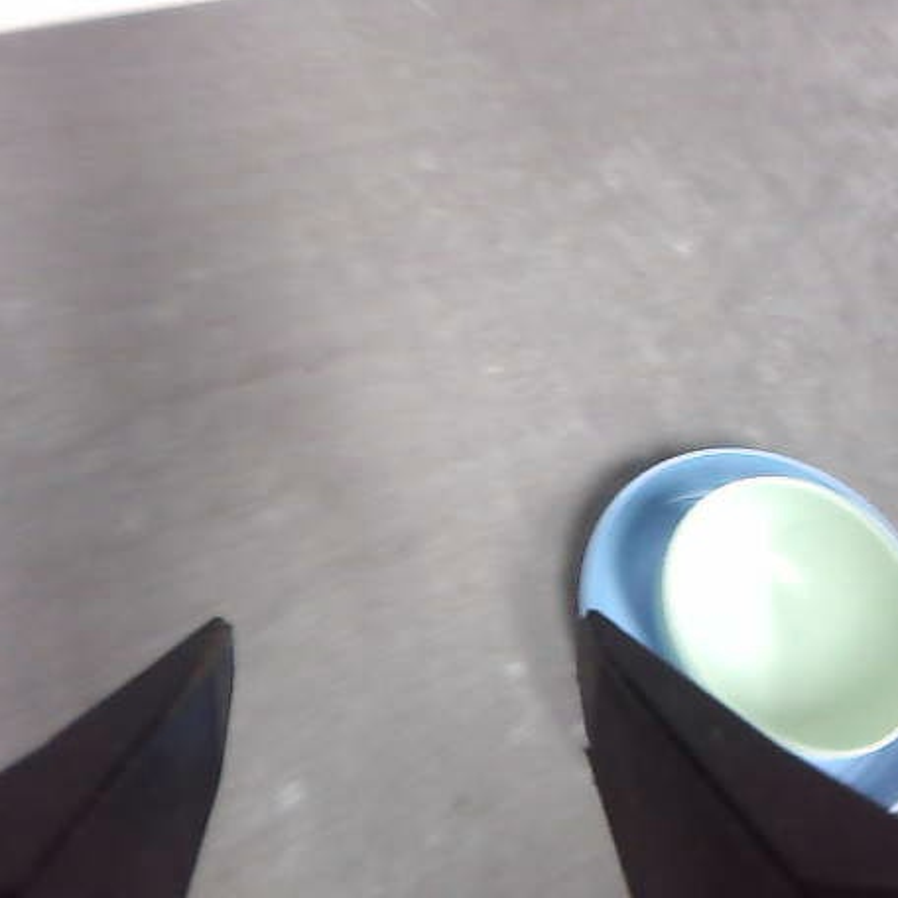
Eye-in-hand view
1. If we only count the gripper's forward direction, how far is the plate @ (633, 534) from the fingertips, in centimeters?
Around 33.0 centimeters forward.
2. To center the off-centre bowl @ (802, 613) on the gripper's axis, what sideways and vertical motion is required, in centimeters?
It's 21.5 centimeters to the right and 19.7 centimeters down in the gripper's frame.
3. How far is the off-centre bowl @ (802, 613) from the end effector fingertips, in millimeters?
About 433 millimeters from the off-centre bowl @ (802, 613).
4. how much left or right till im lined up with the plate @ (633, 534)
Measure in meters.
Should be 0.121 meters to the right.
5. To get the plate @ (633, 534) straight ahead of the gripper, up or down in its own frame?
For pointing at the plate @ (633, 534), the required vertical shift in the tool frame is down.
